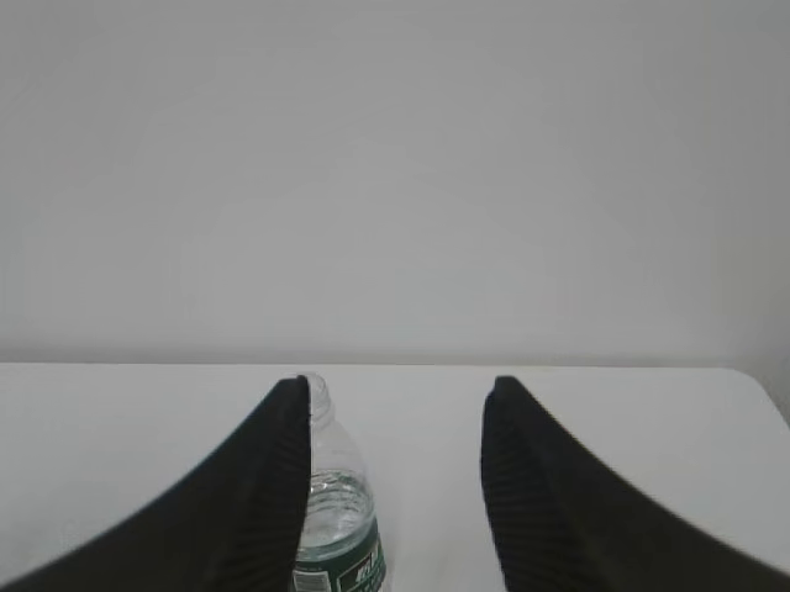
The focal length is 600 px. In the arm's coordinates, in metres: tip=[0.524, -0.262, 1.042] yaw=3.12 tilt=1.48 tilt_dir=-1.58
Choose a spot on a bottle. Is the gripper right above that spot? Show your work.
Bottle: pixel (338, 555)
Where the gripper would land: below the image
Offset right in the image ≈ -0.042 m
Offset up in the image ≈ 0.123 m
Image right, in the arm's axes = (cos(yaw), sin(yaw)) = (cos(3.12), sin(3.12)) = (-1.000, 0.022)
Image up, in the arm's axes = (-sin(yaw), cos(yaw)) = (-0.022, -1.000)
Move = offset right · image right + offset up · image up = -0.042 · (-1.000, 0.022) + 0.123 · (-0.022, -1.000) = (0.039, -0.124) m
Target = tip + move = (0.524, -0.262) + (0.039, -0.124) = (0.563, -0.386) m
Distance to move = √(0.039² + (-0.124)²) = 0.130 m
Lined up (within 0.02 m)? 0.130 ≥ 0.02, so no
